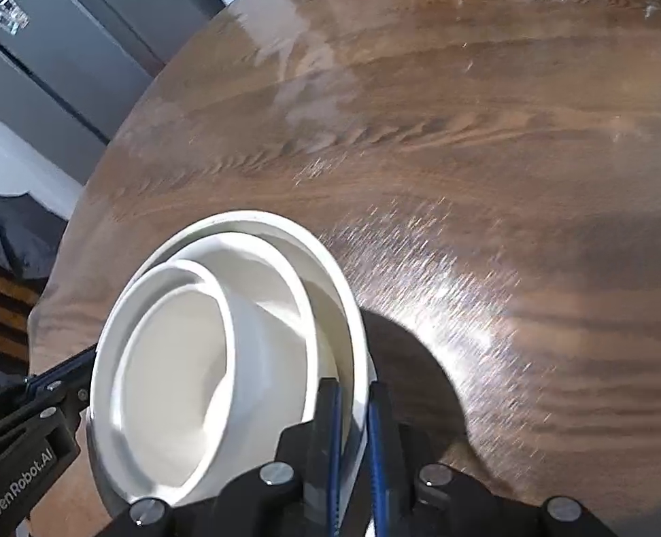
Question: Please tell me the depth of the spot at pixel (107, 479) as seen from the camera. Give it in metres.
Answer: 0.125 m

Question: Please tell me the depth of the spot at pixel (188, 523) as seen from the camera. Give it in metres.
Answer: 0.068 m

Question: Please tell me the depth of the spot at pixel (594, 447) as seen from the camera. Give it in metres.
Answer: 0.129 m

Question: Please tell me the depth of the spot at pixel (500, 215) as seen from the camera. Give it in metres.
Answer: 0.191 m

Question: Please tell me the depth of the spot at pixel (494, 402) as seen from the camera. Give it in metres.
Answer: 0.156 m

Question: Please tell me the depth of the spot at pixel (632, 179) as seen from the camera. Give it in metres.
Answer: 0.165 m

